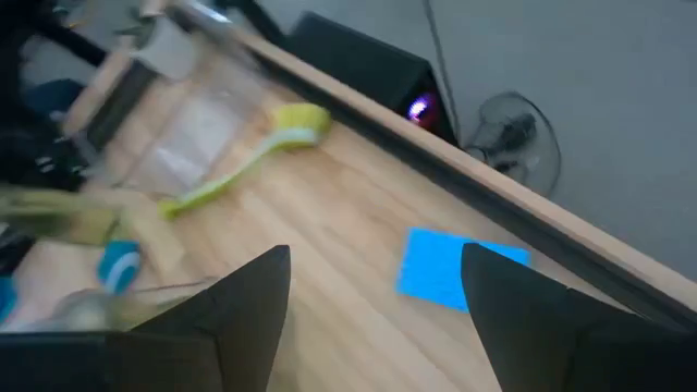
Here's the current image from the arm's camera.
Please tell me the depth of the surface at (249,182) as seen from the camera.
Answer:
I'd say 0.453 meters.
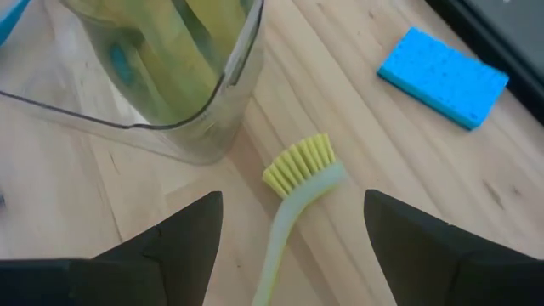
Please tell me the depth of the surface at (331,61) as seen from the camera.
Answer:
I'd say 0.284 meters.
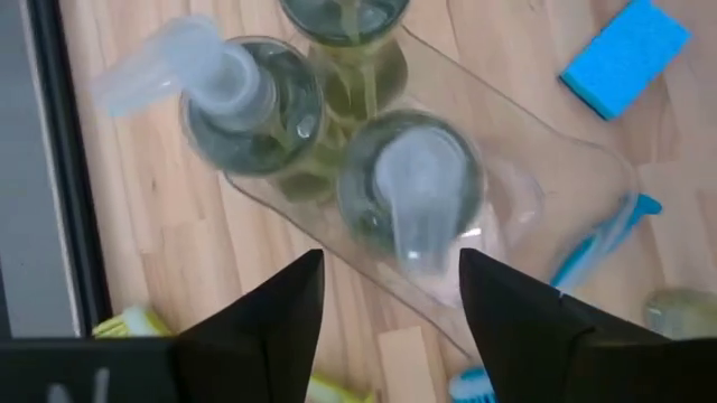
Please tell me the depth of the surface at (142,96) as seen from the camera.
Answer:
I'd say 0.106 meters.
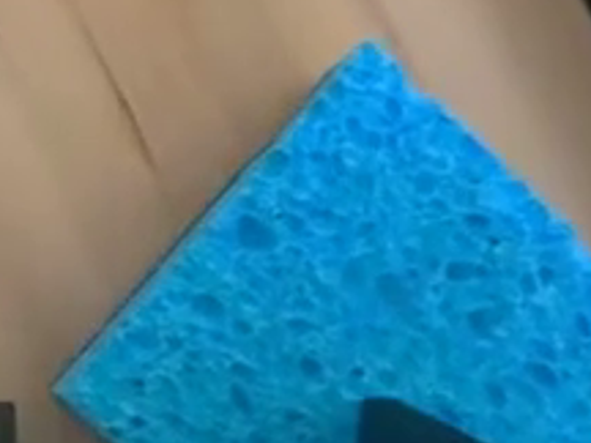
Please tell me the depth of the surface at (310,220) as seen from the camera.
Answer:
I'd say 0.115 meters.
